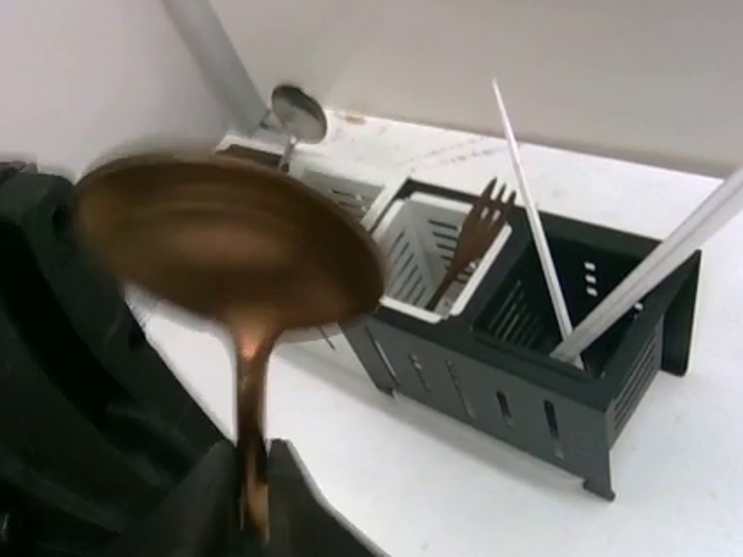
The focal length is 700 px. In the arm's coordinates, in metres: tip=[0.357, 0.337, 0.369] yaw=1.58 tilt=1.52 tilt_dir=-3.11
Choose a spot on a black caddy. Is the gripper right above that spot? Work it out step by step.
Black caddy: pixel (501, 408)
Spot straight below the gripper: (251, 456)
Offset right in the image ≈ 0.041 m
Offset up in the image ≈ 0.156 m
Image right, in the arm's axes = (cos(yaw), sin(yaw)) = (cos(1.58), sin(1.58)) = (-0.009, 1.000)
Image up, in the arm's axes = (-sin(yaw), cos(yaw)) = (-1.000, -0.009)
Move = offset right × image right + offset up × image up = 0.041 × (-0.009, 1.000) + 0.156 × (-1.000, -0.009) = (-0.156, 0.040) m
New position = tip + move = (0.357, 0.337) + (-0.156, 0.040) = (0.201, 0.377) m
Distance to move = √((-0.156)² + 0.040²) = 0.161 m
Lined up (within 0.02 m)? 0.161 ≥ 0.02, so no
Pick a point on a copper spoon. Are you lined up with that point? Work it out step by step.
Copper spoon: pixel (227, 266)
Spot straight below the gripper: (251, 456)
Offset right in the image ≈ 0.016 m, ignoring height (the point only appears left of the landing spot because of the viewpoint)
Offset up in the image ≈ 0.010 m
Image right, in the arm's axes = (cos(yaw), sin(yaw)) = (cos(1.58), sin(1.58)) = (-0.009, 1.000)
Image up, in the arm's axes = (-sin(yaw), cos(yaw)) = (-1.000, -0.009)
Move = offset right × image right + offset up × image up = 0.016 × (-0.009, 1.000) + 0.010 × (-1.000, -0.009) = (-0.010, 0.016) m
New position = tip + move = (0.357, 0.337) + (-0.010, 0.016) = (0.347, 0.353) m
Distance to move = √((-0.010)² + 0.016²) = 0.019 m
Lined up (within 0.02 m)? 0.019 < 0.02, so yes
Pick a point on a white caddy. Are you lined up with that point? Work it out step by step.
White caddy: pixel (413, 266)
Spot straight below the gripper: (251, 456)
Offset right in the image ≈ 0.006 m
Offset up in the image ≈ 0.283 m
Image right, in the arm's axes = (cos(yaw), sin(yaw)) = (cos(1.58), sin(1.58)) = (-0.009, 1.000)
Image up, in the arm's axes = (-sin(yaw), cos(yaw)) = (-1.000, -0.009)
Move = offset right × image right + offset up × image up = 0.006 × (-0.009, 1.000) + 0.283 × (-1.000, -0.009) = (-0.283, 0.003) m
New position = tip + move = (0.357, 0.337) + (-0.283, 0.003) = (0.074, 0.340) m
Distance to move = √((-0.283)² + 0.003²) = 0.283 m
Lined up (within 0.02 m)? 0.283 ≥ 0.02, so no
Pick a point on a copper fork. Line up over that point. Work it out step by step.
Copper fork: pixel (480, 231)
Spot straight below the gripper: (251, 456)
Offset right in the image ≈ 0.056 m
Offset up in the image ≈ 0.248 m
Image right, in the arm's axes = (cos(yaw), sin(yaw)) = (cos(1.58), sin(1.58)) = (-0.009, 1.000)
Image up, in the arm's axes = (-sin(yaw), cos(yaw)) = (-1.000, -0.009)
Move = offset right × image right + offset up × image up = 0.056 × (-0.009, 1.000) + 0.248 × (-1.000, -0.009) = (-0.249, 0.054) m
New position = tip + move = (0.357, 0.337) + (-0.249, 0.054) = (0.108, 0.391) m
Distance to move = √((-0.249)² + 0.054²) = 0.255 m
Lined up already (within 0.02 m)? 0.255 ≥ 0.02, so no
